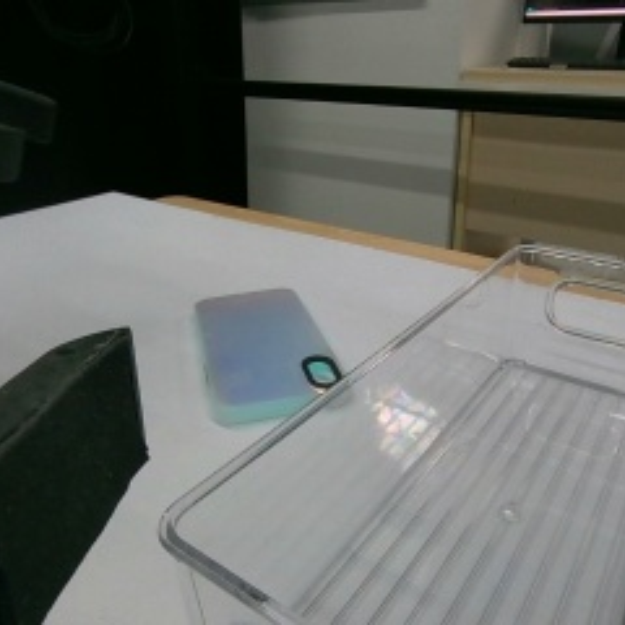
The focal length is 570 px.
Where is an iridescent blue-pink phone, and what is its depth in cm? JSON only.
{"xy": [272, 368], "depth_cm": 31.7}
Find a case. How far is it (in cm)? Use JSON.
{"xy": [449, 501], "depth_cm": 23.5}
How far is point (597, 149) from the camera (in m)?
1.359
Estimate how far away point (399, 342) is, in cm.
21.3
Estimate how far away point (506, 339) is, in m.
0.335
